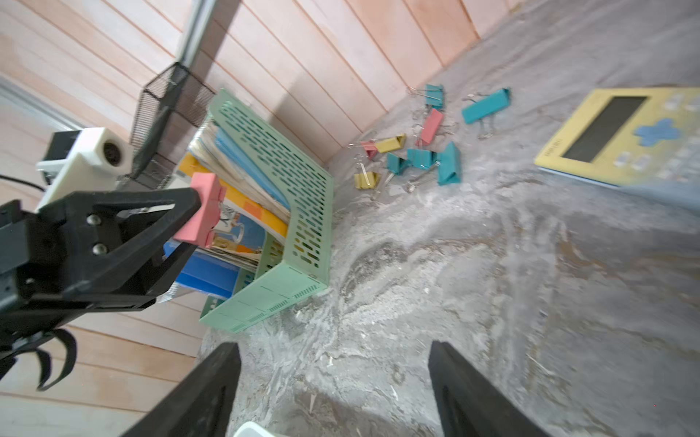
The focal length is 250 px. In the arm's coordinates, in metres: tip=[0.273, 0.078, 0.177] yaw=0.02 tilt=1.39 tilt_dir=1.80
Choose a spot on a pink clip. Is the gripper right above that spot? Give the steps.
Pink clip: pixel (195, 232)
Going straight down, the gripper lands at: (512, 424)
Error right in the picture ≈ -0.094 m
Error up in the picture ≈ 0.089 m
Picture right, in the arm's axes = (cos(yaw), sin(yaw)) = (cos(0.02), sin(0.02)) = (1.000, 0.020)
Picture up, in the arm's axes = (-sin(yaw), cos(yaw)) = (-0.020, 1.000)
Move = error right · picture right + error up · picture up = -0.094 · (1.000, 0.020) + 0.089 · (-0.020, 1.000) = (-0.096, 0.087) m
Target = tip + move = (0.273, 0.078) + (-0.096, 0.087) = (0.177, 0.165) m
Distance to move = √((-0.096)² + 0.087²) = 0.130 m
Lined up (within 0.02 m)? 0.130 ≥ 0.02, so no
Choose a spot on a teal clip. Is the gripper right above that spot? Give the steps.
Teal clip: pixel (448, 157)
Going straight down, the gripper lands at: (512, 424)
Error right in the picture ≈ 0.054 m (measured parallel to the ground, though from here the point appears left of the landing spot)
Error up in the picture ≈ 0.248 m
Picture right, in the arm's axes = (cos(yaw), sin(yaw)) = (cos(0.02), sin(0.02)) = (1.000, 0.020)
Picture up, in the arm's axes = (-sin(yaw), cos(yaw)) = (-0.020, 1.000)
Move = error right · picture right + error up · picture up = 0.054 · (1.000, 0.020) + 0.248 · (-0.020, 1.000) = (0.049, 0.249) m
Target = tip + move = (0.273, 0.078) + (0.049, 0.249) = (0.322, 0.327) m
Distance to move = √(0.049² + 0.249²) = 0.254 m
Lined up (within 0.02 m)? 0.254 ≥ 0.02, so no
